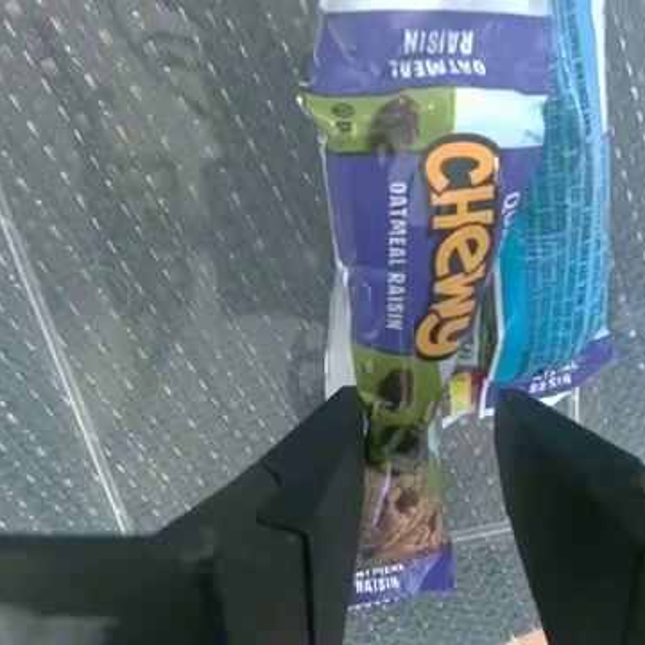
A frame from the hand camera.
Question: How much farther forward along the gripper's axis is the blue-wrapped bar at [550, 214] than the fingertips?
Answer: I'd say 0.6 cm.

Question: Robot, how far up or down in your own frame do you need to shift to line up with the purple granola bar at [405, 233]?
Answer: That's 3.8 cm up, gripper frame.

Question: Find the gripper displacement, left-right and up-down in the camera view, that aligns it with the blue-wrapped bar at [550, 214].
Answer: Go 2.1 cm to the right and 3.8 cm up.

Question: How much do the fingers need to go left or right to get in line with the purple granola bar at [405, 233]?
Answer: 0.5 cm to the left, roughly.

